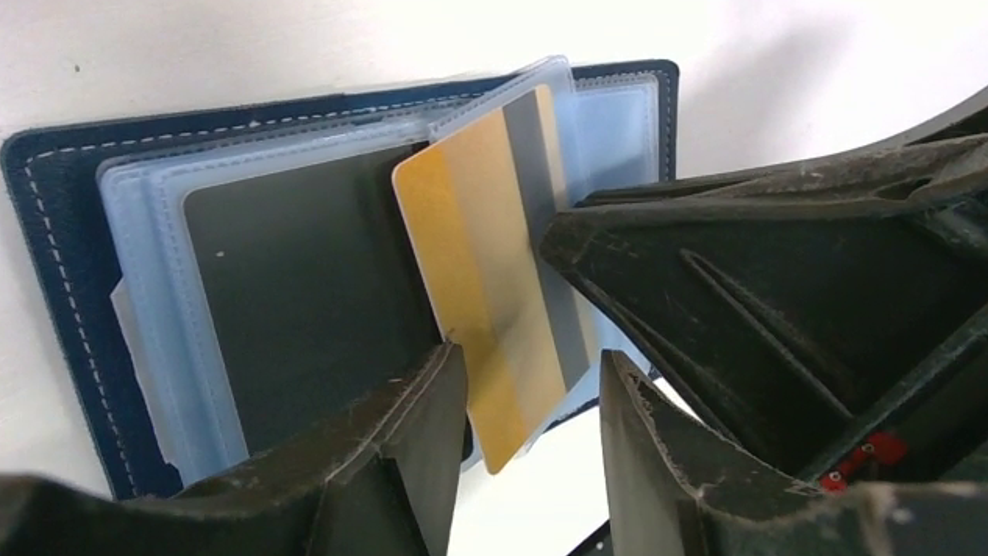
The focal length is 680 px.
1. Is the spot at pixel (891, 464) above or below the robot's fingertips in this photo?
below
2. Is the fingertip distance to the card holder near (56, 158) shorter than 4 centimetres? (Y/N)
N
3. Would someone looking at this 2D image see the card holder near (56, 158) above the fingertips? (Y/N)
Y
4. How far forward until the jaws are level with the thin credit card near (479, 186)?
3.2 centimetres
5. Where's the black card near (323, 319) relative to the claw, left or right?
left
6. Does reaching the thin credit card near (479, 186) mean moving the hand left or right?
left
